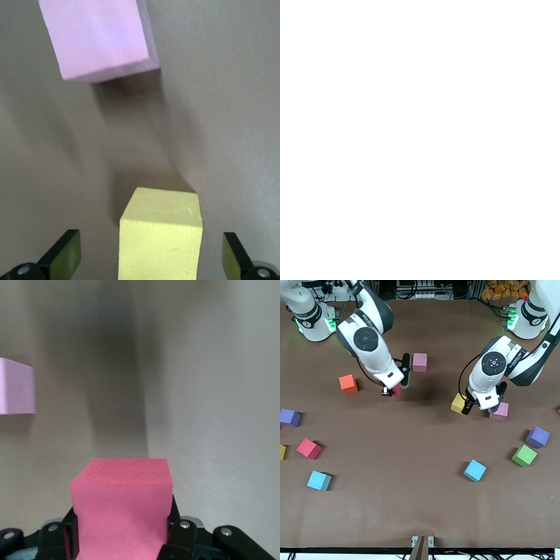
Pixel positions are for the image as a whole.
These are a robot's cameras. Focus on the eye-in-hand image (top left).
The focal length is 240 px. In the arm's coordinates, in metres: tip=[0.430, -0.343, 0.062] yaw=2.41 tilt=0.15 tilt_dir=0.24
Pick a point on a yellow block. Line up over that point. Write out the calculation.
Yellow block: pixel (160, 240)
Where the gripper would land: (153, 237)
Gap right in the picture ≈ 0.005 m
Gap up in the picture ≈ -0.003 m
Picture right, in the arm's axes = (cos(yaw), sin(yaw)) = (cos(2.41), sin(2.41)) = (-0.744, 0.668)
Picture up, in the arm's axes = (-sin(yaw), cos(yaw)) = (-0.668, -0.744)
Move = gap right × picture right + gap up × picture up = 0.005 × (-0.744, 0.668) + (-0.003) × (-0.668, -0.744) = (-0.002, 0.006) m
New position = tip + move = (0.430, -0.343) + (-0.002, 0.006) = (0.428, -0.337) m
Length of the move = √((-0.002)² + 0.006²) = 0.006 m
Lined up already (within 0.02 m)? 0.006 < 0.02, so yes
